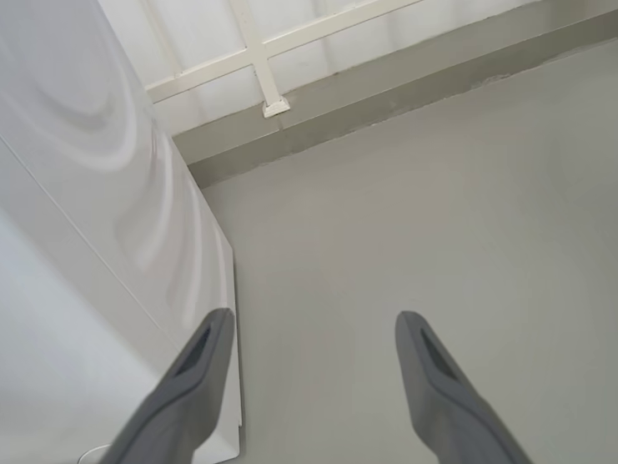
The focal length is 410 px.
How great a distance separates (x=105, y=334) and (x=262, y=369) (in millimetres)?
292

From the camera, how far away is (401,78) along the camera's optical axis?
3.308ft

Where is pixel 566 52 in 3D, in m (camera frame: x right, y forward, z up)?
(0.600, 0.980, 0.416)

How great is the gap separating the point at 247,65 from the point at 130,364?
0.868m

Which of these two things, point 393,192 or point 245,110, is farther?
point 245,110

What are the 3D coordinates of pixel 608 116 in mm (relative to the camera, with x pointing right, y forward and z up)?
(540, 754, 208)

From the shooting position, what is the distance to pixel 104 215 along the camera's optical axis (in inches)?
14.38

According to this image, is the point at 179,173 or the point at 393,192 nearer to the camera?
the point at 179,173

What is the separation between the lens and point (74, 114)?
37.3 centimetres

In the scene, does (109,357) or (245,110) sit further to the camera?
(245,110)

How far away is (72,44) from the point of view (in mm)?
414

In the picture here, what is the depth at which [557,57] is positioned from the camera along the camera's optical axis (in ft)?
3.236

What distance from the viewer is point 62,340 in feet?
1.021

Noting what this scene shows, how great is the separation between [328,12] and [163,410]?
1122 millimetres

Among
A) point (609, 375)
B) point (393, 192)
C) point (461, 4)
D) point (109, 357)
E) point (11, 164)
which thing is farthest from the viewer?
point (461, 4)

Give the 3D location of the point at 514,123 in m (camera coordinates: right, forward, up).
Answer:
(0.408, 0.837, 0.215)

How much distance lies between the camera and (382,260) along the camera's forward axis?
66.0 centimetres

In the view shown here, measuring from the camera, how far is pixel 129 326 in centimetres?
34.3

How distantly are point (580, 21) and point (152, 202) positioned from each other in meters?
1.015

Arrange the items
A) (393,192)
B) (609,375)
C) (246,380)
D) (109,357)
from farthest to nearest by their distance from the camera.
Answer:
(393,192), (246,380), (609,375), (109,357)

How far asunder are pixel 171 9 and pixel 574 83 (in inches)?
35.53

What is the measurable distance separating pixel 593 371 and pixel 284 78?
998 millimetres

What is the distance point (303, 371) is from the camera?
0.544m
